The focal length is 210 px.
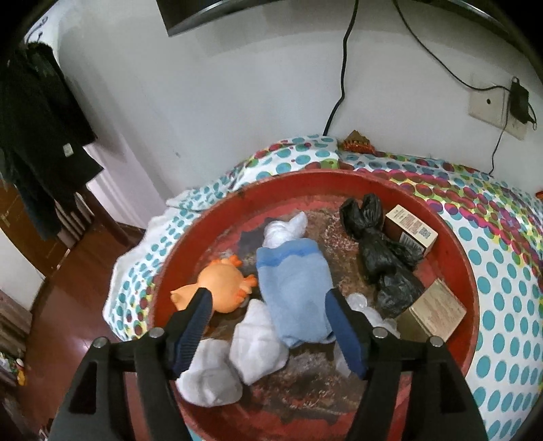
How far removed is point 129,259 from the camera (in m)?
0.48

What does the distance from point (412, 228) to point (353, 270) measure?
3.17 inches

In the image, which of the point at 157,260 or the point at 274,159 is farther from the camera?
the point at 157,260

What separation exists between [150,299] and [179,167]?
442 mm

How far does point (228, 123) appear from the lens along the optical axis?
1.417 ft

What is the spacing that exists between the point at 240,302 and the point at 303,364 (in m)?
0.08

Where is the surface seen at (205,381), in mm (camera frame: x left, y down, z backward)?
(46, 107, -119)

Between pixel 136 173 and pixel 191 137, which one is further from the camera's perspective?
pixel 136 173

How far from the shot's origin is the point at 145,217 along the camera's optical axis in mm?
1069

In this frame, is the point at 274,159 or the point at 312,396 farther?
the point at 274,159

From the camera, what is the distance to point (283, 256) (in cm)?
18.3

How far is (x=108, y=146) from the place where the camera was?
669 millimetres

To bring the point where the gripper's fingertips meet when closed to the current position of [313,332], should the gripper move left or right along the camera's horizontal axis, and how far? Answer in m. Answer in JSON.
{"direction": "right", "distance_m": 0.031}

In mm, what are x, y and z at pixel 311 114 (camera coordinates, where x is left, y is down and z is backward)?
(-83, -233, -352)

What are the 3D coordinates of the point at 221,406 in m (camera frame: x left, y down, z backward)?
(0.042, 0.154, -0.136)

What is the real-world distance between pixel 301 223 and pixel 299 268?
62mm

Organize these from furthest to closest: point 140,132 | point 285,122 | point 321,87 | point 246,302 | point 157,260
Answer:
point 140,132 > point 157,260 > point 285,122 > point 321,87 > point 246,302

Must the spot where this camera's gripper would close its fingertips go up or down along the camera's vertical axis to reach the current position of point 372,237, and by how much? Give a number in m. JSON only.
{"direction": "up", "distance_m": 0.031}

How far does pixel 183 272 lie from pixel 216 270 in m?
0.07

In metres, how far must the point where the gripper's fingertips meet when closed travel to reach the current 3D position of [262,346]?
0.05

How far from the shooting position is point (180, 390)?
0.12 metres

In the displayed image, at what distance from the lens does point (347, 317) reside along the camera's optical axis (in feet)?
0.27

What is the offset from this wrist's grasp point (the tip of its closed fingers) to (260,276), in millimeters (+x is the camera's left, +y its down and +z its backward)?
(7, 2, -45)

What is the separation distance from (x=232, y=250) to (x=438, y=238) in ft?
0.81

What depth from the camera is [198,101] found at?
406 mm

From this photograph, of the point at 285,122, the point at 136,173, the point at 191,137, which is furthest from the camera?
the point at 136,173

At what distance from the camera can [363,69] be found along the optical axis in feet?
0.78
